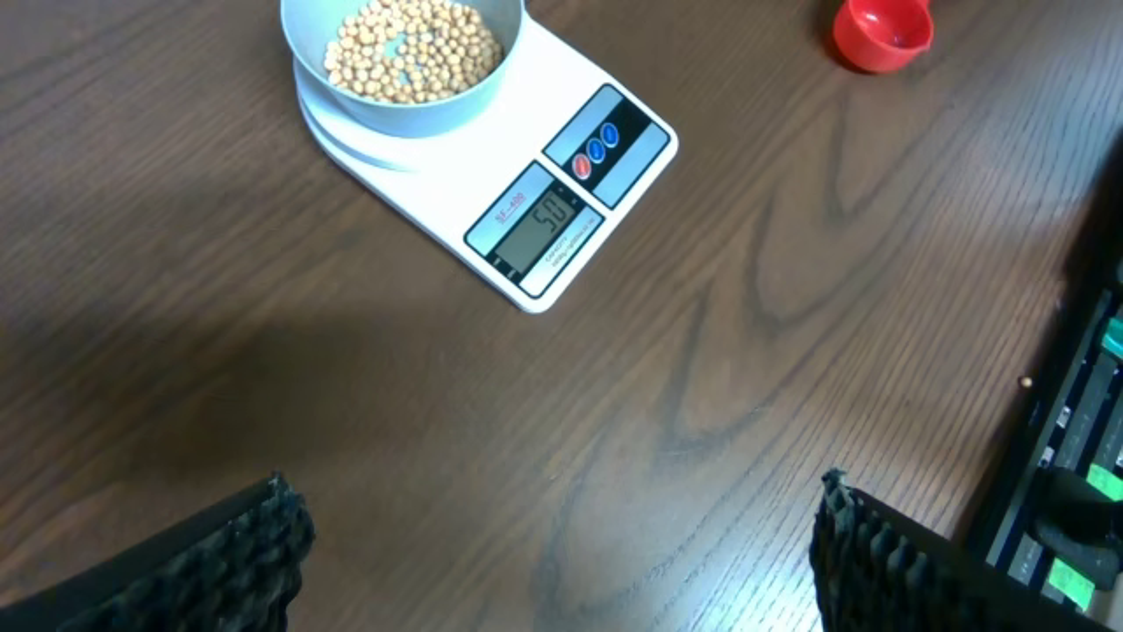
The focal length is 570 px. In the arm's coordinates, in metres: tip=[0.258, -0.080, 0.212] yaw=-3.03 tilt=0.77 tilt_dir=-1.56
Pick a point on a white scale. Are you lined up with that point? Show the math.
White scale: at (485, 183)
Spot straight below the gripper: (523, 505)
Offset right in the picture ≈ -0.028 m
Offset up in the picture ≈ 0.177 m
Picture right, in the arm's axes = (cos(yaw), sin(yaw)) = (cos(-3.03), sin(-3.03)) = (-0.994, -0.111)
Picture up, in the arm's axes = (-sin(yaw), cos(yaw)) = (0.111, -0.994)
Move = offset right * picture right + offset up * picture up = -0.028 * (-0.994, -0.111) + 0.177 * (0.111, -0.994) = (0.047, -0.173) m
Target = tip + move = (0.258, -0.080) + (0.047, -0.173) = (0.305, -0.253) m
Length of the move = sqrt(0.047^2 + (-0.173)^2) = 0.179 m
Lined up (within 0.02 m)? 0.179 >= 0.02, so no
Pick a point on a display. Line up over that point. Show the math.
Display: at (551, 213)
Spot straight below the gripper: (523, 505)
Offset right in the picture ≈ 0.011 m
Offset up in the picture ≈ 0.164 m
Picture right, in the arm's axes = (cos(yaw), sin(yaw)) = (cos(-3.03), sin(-3.03)) = (-0.994, -0.111)
Picture up, in the arm's axes = (-sin(yaw), cos(yaw)) = (0.111, -0.994)
Move = offset right * picture right + offset up * picture up = 0.011 * (-0.994, -0.111) + 0.164 * (0.111, -0.994) = (0.007, -0.164) m
Target = tip + move = (0.258, -0.080) + (0.007, -0.164) = (0.265, -0.244) m
Length of the move = sqrt(0.007^2 + (-0.164)^2) = 0.164 m
Lined up already (within 0.02 m)? 0.164 >= 0.02, so no
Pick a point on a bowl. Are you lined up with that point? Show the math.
Bowl: at (427, 123)
Spot straight below the gripper: (523, 505)
Offset right in the picture ≈ -0.058 m
Offset up in the picture ≈ 0.191 m
Picture right, in the arm's axes = (cos(yaw), sin(yaw)) = (cos(-3.03), sin(-3.03)) = (-0.994, -0.111)
Picture up, in the arm's axes = (-sin(yaw), cos(yaw)) = (0.111, -0.994)
Move = offset right * picture right + offset up * picture up = -0.058 * (-0.994, -0.111) + 0.191 * (0.111, -0.994) = (0.079, -0.183) m
Target = tip + move = (0.258, -0.080) + (0.079, -0.183) = (0.337, -0.263) m
Length of the move = sqrt(0.079^2 + (-0.183)^2) = 0.199 m
Lined up (within 0.02 m)? 0.199 >= 0.02, so no
